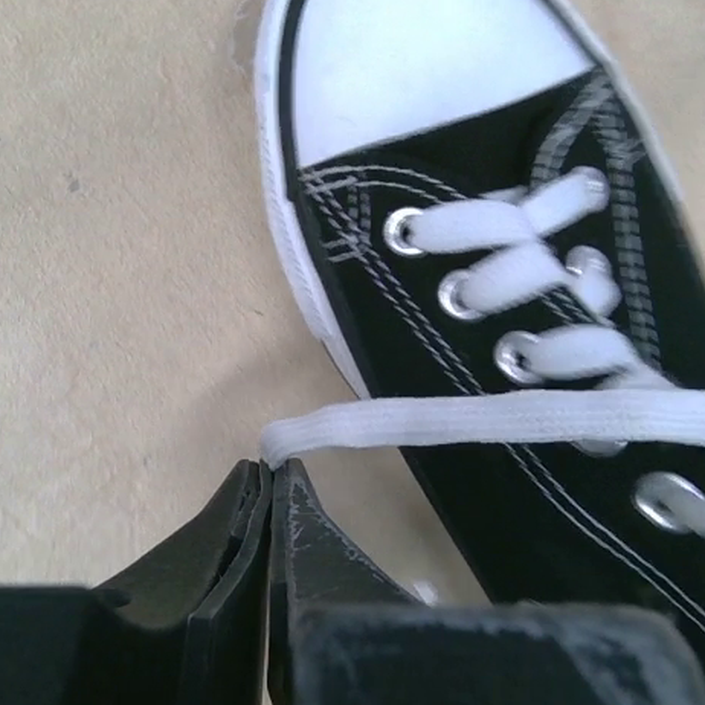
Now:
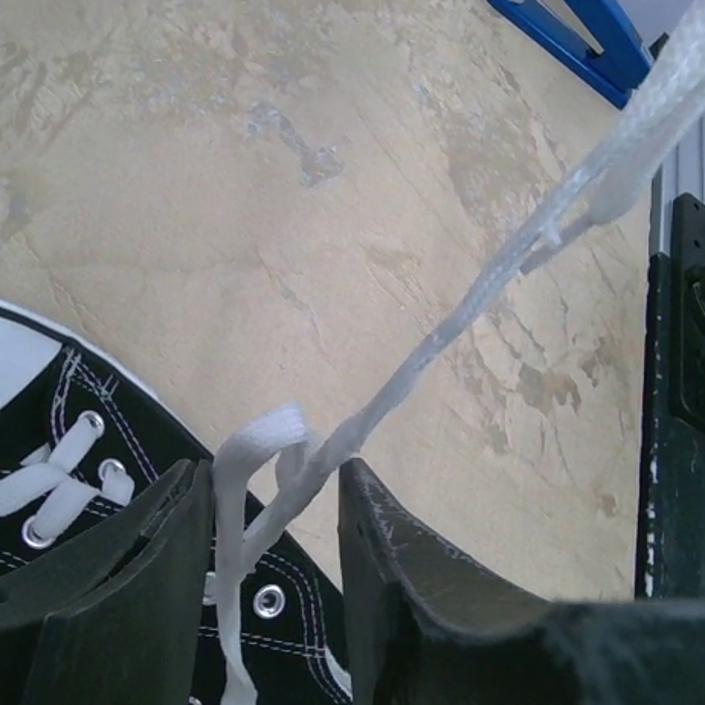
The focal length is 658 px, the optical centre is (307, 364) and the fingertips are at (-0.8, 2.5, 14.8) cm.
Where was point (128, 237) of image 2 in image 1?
out of view
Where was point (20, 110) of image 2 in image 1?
out of view
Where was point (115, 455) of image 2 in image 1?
[603, 247]
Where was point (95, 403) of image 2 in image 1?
[604, 164]
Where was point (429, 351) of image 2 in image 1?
out of view
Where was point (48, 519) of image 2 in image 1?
[484, 283]
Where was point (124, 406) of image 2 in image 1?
[641, 188]
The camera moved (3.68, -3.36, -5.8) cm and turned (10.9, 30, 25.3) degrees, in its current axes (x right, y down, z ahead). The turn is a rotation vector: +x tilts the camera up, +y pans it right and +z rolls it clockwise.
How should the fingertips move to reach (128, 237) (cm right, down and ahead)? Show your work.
Same point in image 1: out of view, so can't triangulate
Depth ≈ 27.7 cm
Right of the camera = (x - centre x) * depth / focal length = (128 - 307) * 27.7 / 658 = -7.5 cm
Down from the camera = (y - centre y) * depth / focal length = (237 - 364) * 27.7 / 658 = -5.3 cm
From the fingertips = (right, down, depth) - fingertips = (-7.5, -5.3, 27.7) - (-0.8, 2.5, 14.8) = (-6.7, -7.8, 12.9) cm
Between the fingers? no
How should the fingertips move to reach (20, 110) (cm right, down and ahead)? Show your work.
Same point in image 1: out of view, so can't triangulate
Depth ≈ 27.4 cm
Right of the camera ≈ -12.1 cm
Down from the camera ≈ -10.7 cm
From the fingertips = (right, down, depth) - fingertips = (-12.1, -10.7, 27.4) - (-0.8, 2.5, 14.8) = (-11.3, -13.2, 12.6) cm
Between the fingers? no
